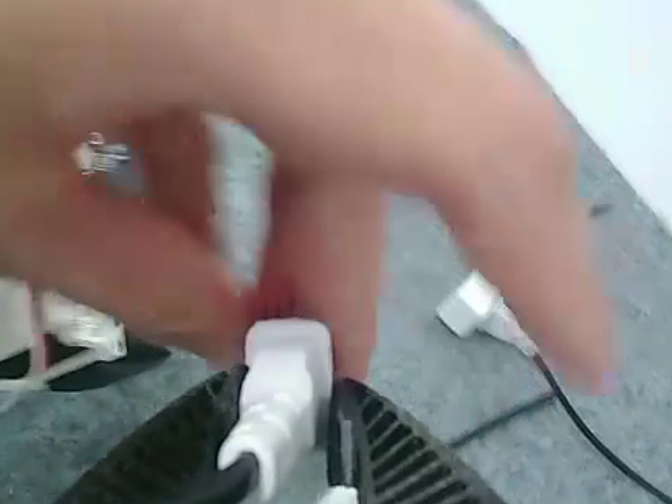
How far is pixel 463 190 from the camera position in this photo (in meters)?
0.10

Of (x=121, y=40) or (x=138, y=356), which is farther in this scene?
(x=138, y=356)

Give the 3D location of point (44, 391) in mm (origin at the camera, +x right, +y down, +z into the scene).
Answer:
(-132, 64, 318)

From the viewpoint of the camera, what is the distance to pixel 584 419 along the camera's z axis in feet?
1.30

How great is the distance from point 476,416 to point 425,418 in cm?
3.1

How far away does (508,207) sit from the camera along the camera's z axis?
10.2cm

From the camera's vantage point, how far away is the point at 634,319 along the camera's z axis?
44.8 centimetres

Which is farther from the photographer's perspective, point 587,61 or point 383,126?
point 587,61

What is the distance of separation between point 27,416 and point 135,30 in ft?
0.90

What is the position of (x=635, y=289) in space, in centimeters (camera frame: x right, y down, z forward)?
(19.9, 2.5, 46.2)

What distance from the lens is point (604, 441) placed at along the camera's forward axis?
0.39 m

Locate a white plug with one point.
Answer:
(285,373)

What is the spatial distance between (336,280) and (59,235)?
0.05m

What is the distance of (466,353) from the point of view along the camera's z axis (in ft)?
1.30

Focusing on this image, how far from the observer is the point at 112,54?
82 millimetres

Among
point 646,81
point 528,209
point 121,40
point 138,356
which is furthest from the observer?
point 646,81

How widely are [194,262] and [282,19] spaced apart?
0.167 feet

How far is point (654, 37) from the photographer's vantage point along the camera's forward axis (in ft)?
1.59
